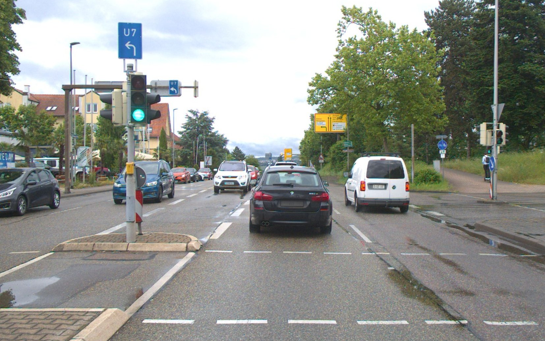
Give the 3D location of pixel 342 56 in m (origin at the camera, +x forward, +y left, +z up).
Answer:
(42.31, -5.65, 8.69)

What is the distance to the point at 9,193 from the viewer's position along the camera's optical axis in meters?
16.8

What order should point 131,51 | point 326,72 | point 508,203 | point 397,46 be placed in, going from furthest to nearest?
point 326,72 → point 397,46 → point 508,203 → point 131,51

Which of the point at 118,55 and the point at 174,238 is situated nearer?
the point at 118,55

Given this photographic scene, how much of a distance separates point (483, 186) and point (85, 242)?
95.5ft

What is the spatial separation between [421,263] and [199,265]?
11.3 ft

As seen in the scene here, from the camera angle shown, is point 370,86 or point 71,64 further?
point 370,86

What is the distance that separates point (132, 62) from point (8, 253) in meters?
3.77

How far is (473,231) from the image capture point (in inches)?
497

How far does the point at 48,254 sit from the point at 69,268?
4.30 ft

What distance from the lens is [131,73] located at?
932cm

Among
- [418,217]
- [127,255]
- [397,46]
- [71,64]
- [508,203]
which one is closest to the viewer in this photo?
[127,255]

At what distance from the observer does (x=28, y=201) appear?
57.0 feet

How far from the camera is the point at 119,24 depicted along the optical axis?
9192 mm

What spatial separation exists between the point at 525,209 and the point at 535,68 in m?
30.7

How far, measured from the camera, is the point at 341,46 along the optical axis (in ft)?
145

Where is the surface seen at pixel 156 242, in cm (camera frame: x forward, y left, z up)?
(949, 204, -122)

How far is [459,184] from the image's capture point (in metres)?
34.9

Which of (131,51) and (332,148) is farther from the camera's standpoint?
(332,148)

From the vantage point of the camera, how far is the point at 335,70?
41091 millimetres

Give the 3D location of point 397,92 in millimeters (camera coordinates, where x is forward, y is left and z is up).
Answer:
(40258, -9605, 5661)

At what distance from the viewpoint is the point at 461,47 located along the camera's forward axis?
189ft

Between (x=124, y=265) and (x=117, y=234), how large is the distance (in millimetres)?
2774
